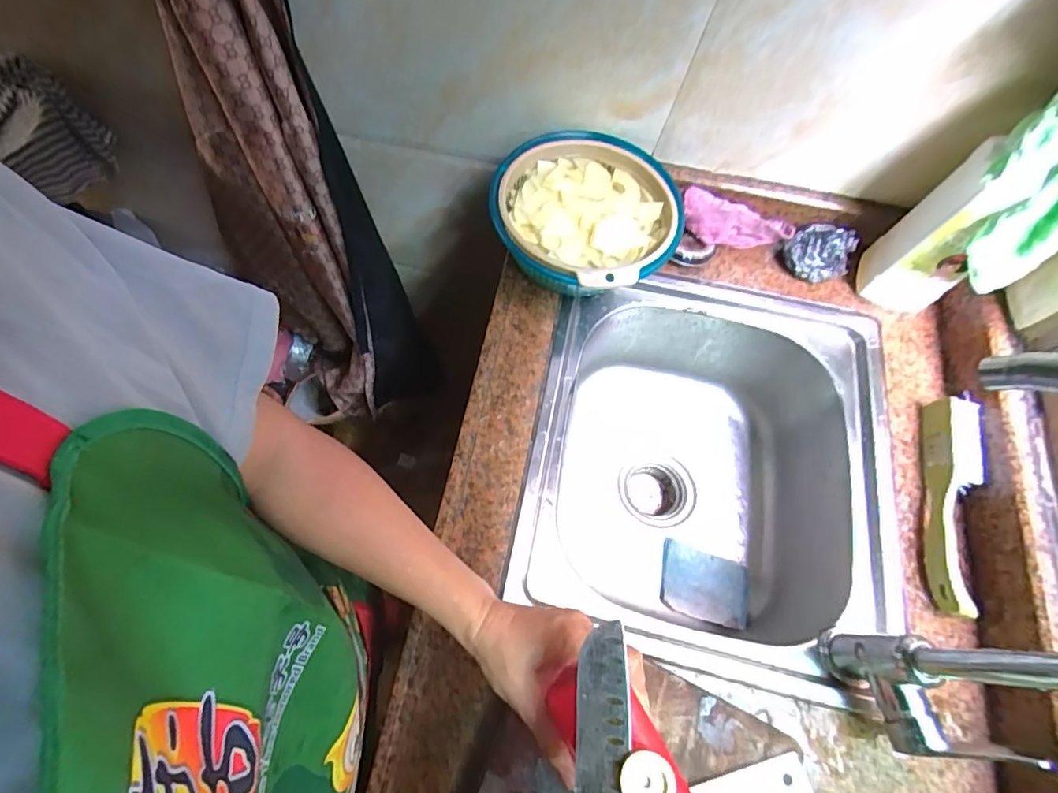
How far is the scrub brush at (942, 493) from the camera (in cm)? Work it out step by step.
Edges: (953, 396), (953, 615)
True size across the view ≈ 22.7 cm
Apparent size = 615 - 396 = 219 px
Focal length ≈ 540 px
Depth = focal length * true size / apparent size = 540 * 22.7 / 219 = 56.0 cm
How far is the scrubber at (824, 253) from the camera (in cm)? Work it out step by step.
Edges: (778, 249), (856, 249)
True size across the view ≈ 10.1 cm
Apparent size = 856 - 778 = 78 px
Depth = focal length * true size / apparent size = 540 * 10.1 / 78 = 69.9 cm
